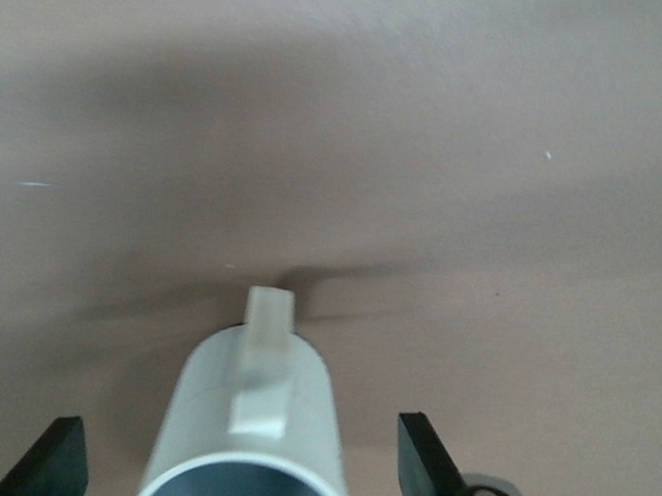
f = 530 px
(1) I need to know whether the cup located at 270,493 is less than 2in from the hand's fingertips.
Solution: No
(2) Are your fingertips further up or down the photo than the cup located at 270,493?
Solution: Up
